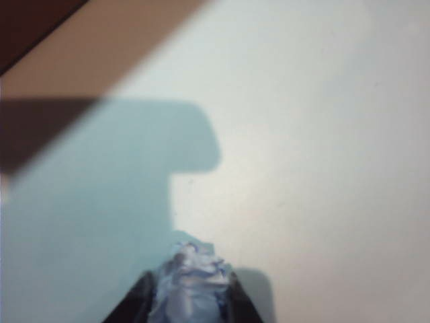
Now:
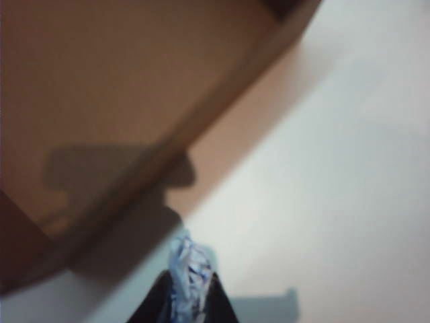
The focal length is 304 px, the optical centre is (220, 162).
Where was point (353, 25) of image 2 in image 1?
out of view
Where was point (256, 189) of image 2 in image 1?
[258, 40]
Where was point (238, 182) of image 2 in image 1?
[228, 27]
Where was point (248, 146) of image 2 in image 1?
out of view
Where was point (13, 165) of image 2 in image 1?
out of view
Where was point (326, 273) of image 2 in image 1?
[362, 176]
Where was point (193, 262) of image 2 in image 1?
moved
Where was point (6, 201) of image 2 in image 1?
out of view
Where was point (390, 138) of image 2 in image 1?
out of view
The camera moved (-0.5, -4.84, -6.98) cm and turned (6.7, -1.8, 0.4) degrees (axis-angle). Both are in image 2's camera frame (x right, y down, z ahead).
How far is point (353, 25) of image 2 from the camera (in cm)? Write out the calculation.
Match in image 1: out of view, so can't triangulate
Depth ≈ 20.5 cm
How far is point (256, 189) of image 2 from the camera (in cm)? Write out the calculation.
Match in image 1: (258, 40)
Lens distortion: small
Corrected for the turn = (258, 40) rotated by (-6.7, 1.8, -0.4) degrees = (265, 79)
Parallax in y = 79 - 189 = -110 px
Pixels from centre = 79 - 162 = -83 px
Depth = (focal length · move down - pixels from centre · move ahead) / parallax = (304 · (-4.84) - (-83) · (-6.98)) / (-110) = (-1471.36 - 579.34) / (-110) = -2050.7 / (-110) = 18.6 cm
